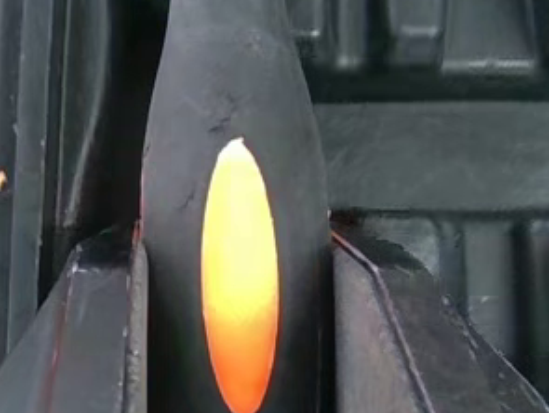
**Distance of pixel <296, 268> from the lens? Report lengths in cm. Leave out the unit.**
8.1

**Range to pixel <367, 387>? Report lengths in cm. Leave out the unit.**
7.5

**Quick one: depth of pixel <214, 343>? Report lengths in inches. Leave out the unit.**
3.1

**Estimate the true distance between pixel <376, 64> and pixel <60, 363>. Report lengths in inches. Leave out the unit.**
2.6

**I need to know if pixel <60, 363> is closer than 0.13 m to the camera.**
yes

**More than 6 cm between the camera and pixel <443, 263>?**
yes

